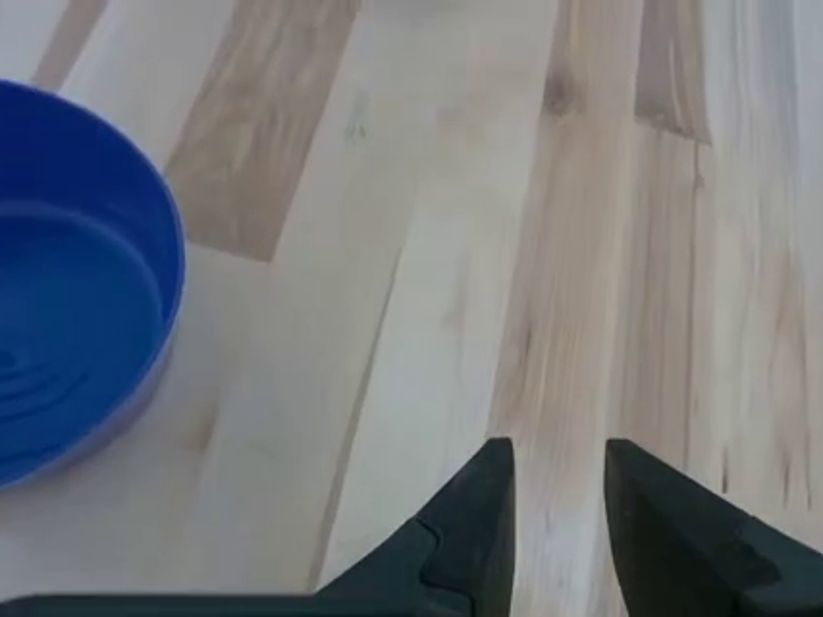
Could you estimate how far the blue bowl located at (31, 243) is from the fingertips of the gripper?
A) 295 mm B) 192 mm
B) 192 mm
